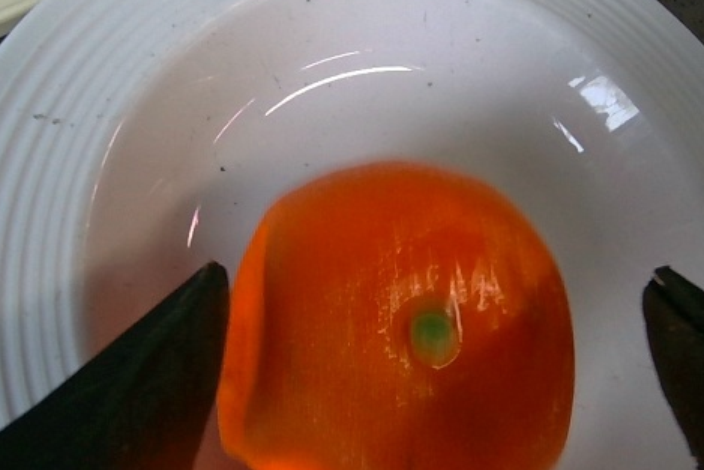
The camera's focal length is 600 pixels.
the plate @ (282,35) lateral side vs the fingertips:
left
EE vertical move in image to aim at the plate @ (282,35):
up
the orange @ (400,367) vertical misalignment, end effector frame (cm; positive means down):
1
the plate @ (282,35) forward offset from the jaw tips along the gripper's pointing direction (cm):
8
